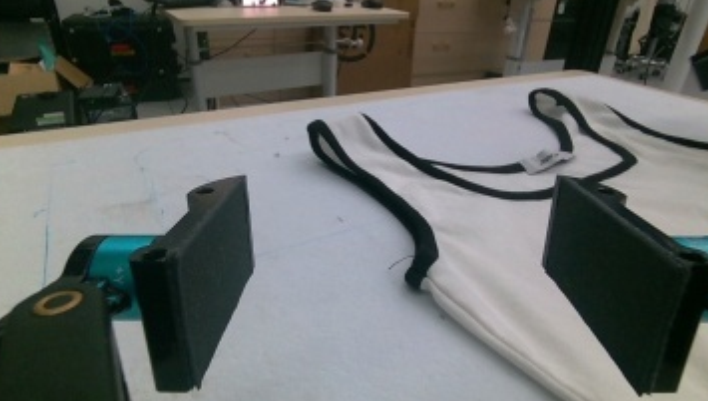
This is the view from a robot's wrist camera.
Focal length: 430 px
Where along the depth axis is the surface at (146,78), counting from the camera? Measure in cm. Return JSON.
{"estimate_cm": 224.9}
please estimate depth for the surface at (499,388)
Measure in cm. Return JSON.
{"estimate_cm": 15.4}
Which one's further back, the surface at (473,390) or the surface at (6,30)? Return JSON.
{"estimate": "surface at (6,30)"}
